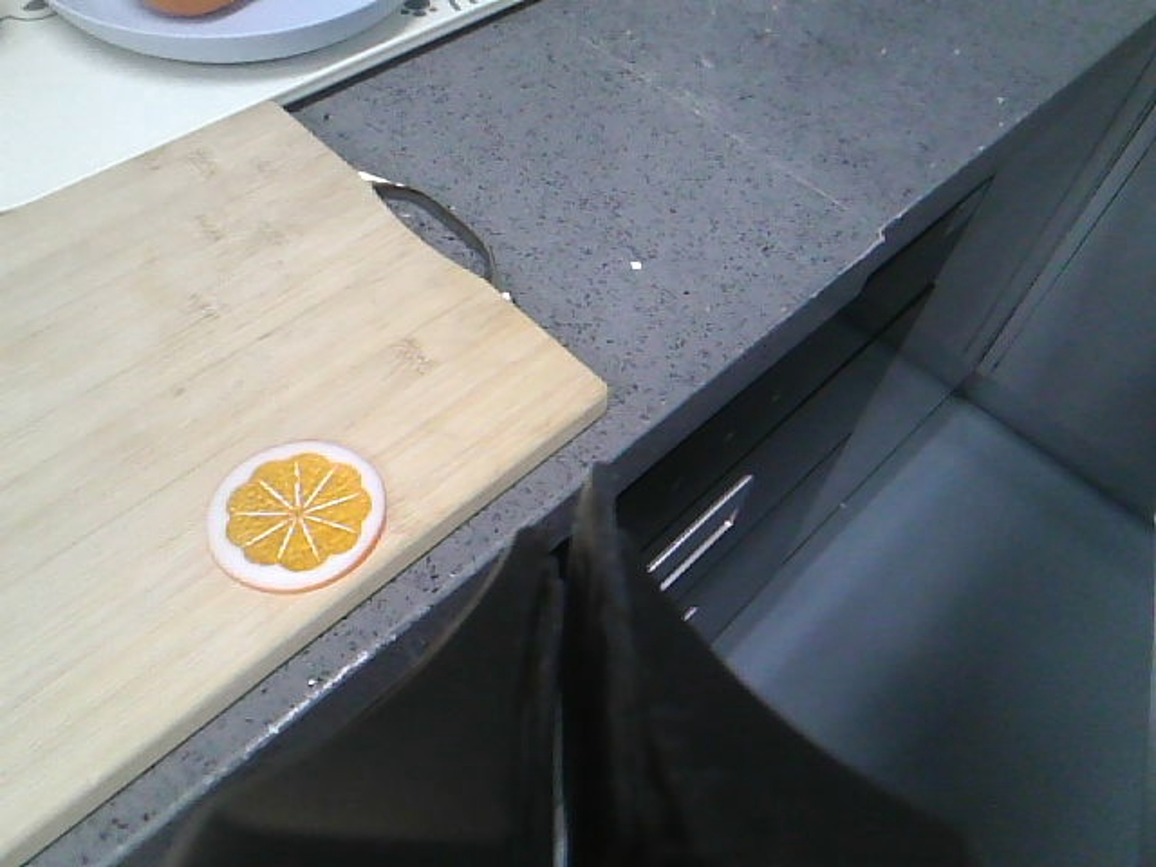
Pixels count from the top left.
| estimated width of the orange seen at (x=298, y=513) | 5.9 centimeters |
| the plate depth value | 49.3 centimeters |
